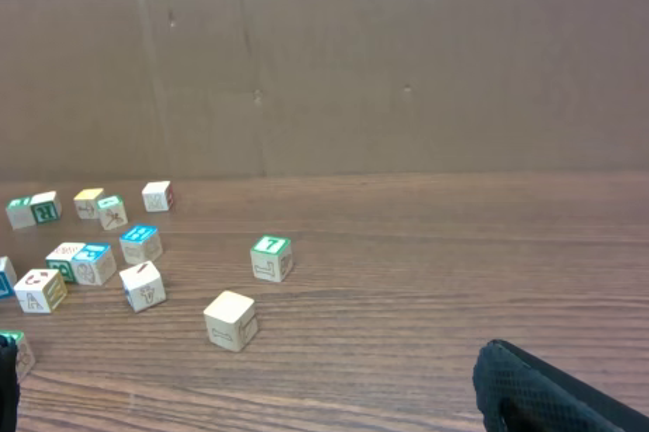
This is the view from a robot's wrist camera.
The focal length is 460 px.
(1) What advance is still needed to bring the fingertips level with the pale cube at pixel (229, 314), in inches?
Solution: About 8.1 in along the axis.
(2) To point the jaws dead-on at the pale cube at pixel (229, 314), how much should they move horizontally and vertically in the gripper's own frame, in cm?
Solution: The gripper should go 2.3 cm to the left and 15.4 cm down.
